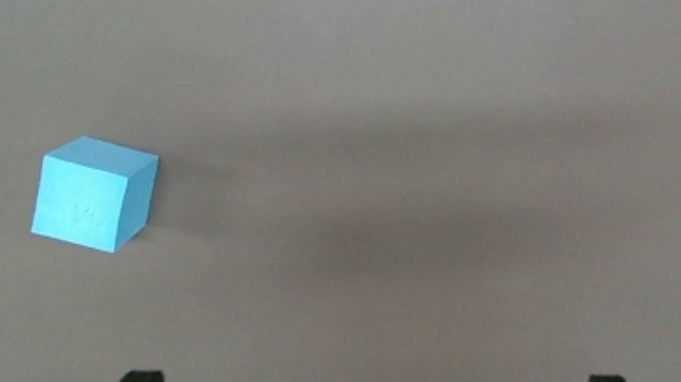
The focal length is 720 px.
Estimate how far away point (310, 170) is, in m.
0.56
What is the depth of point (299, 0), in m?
0.54
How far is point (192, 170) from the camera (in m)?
0.56
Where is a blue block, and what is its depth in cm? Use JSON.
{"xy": [96, 183], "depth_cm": 50.6}
